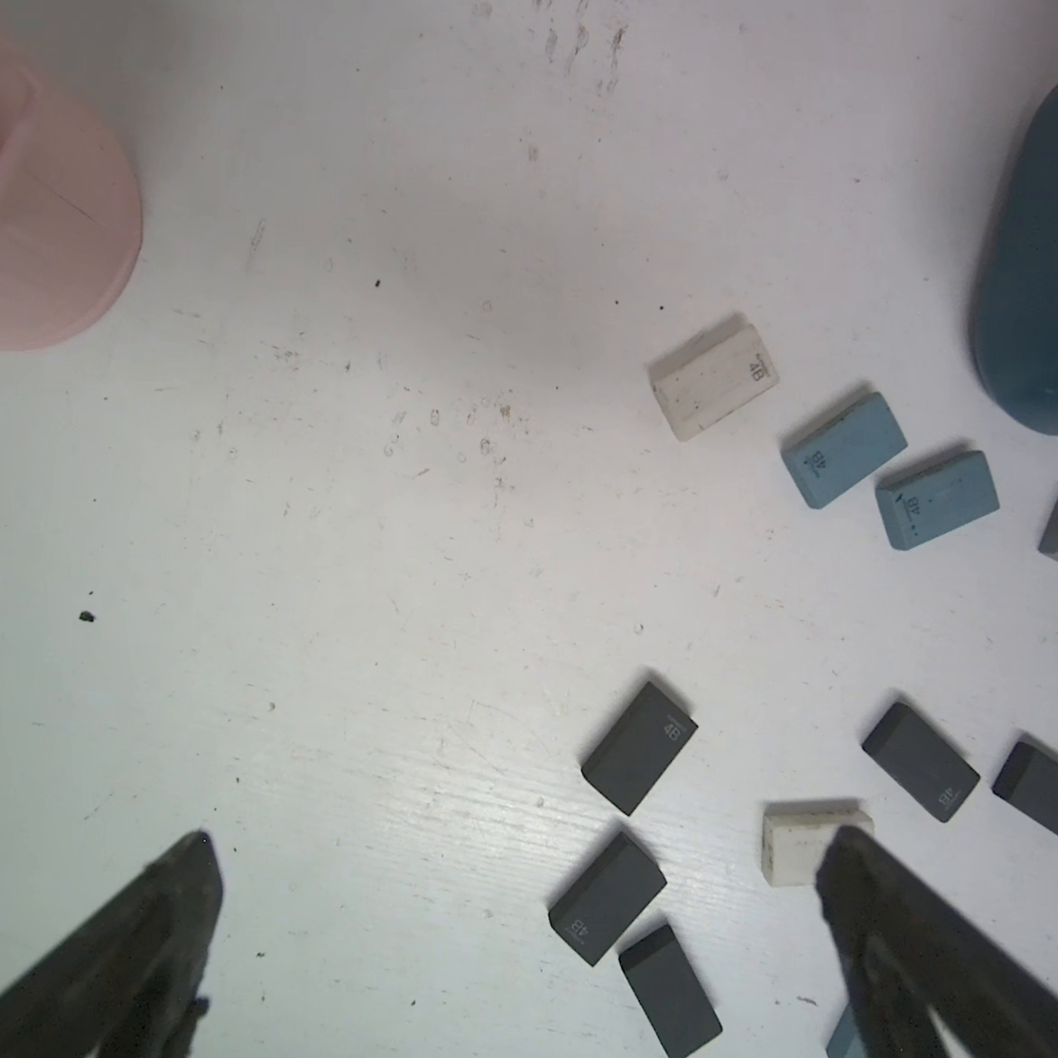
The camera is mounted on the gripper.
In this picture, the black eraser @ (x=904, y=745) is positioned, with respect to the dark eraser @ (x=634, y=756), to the right.
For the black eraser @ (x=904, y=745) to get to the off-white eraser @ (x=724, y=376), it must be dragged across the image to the left.
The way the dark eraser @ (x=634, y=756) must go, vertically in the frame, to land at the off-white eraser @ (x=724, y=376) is up.
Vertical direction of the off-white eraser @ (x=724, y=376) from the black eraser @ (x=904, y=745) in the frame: up
